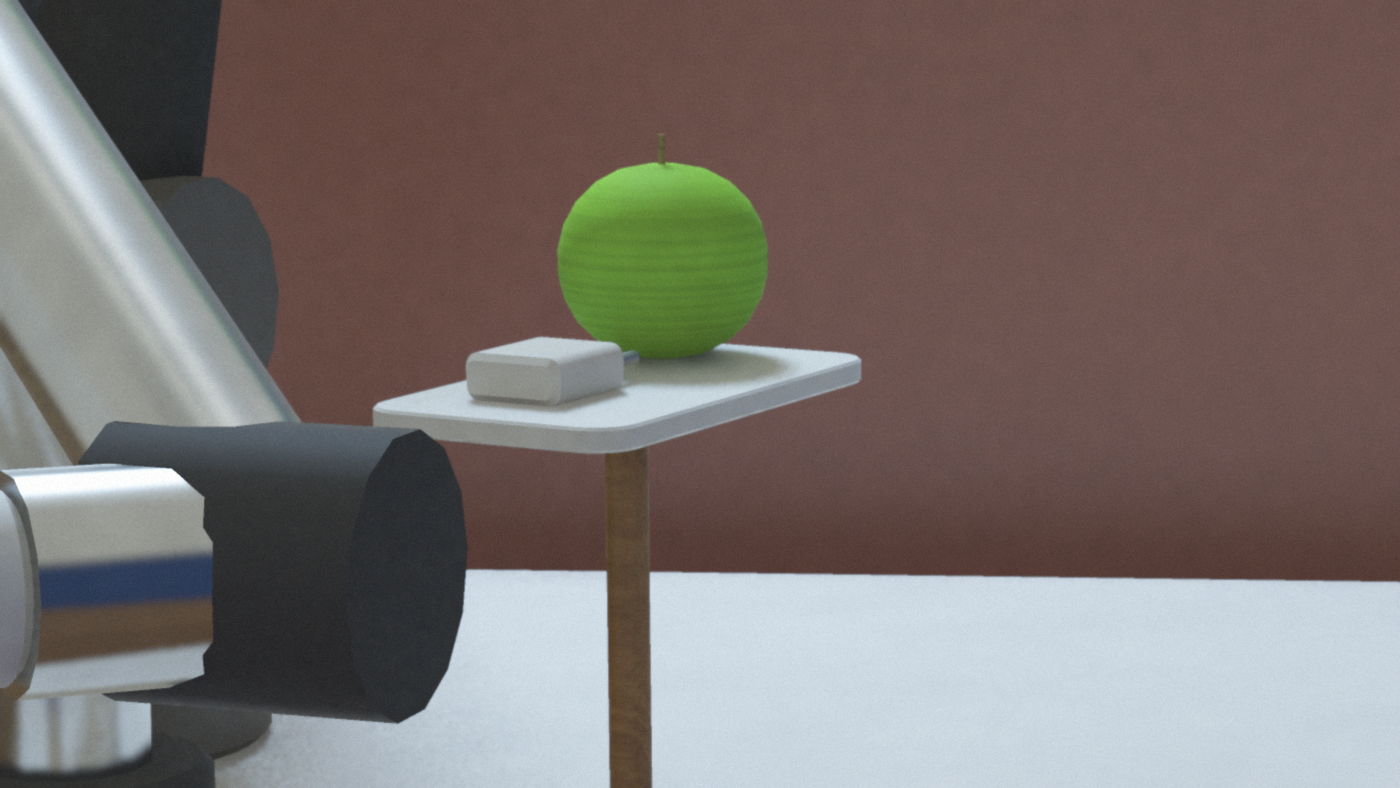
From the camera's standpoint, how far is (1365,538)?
186.4 cm

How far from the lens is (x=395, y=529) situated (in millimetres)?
1003

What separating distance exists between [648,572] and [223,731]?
265mm

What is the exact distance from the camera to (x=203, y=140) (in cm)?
148.4

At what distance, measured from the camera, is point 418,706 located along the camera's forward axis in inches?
40.26

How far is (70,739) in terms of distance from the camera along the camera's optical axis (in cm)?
130.6

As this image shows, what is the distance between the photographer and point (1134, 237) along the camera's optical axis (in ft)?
6.08

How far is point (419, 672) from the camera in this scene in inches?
40.24

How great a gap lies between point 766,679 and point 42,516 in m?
0.65

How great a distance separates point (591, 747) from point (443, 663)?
456 mm

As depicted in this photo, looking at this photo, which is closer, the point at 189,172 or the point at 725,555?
the point at 189,172

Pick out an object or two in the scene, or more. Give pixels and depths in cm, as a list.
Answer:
- charger [546,371]: 121.3 cm

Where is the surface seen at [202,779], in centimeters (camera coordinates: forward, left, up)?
(132.4, 17.1, -13.2)

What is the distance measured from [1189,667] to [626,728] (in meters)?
0.40

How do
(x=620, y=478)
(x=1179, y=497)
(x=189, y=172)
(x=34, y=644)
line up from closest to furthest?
(x=34, y=644) < (x=620, y=478) < (x=189, y=172) < (x=1179, y=497)

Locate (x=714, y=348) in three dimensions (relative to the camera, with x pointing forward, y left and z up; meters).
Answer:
(1.336, -0.005, 0.016)

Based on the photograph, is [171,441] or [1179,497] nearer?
[171,441]

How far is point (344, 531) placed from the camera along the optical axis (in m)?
0.98
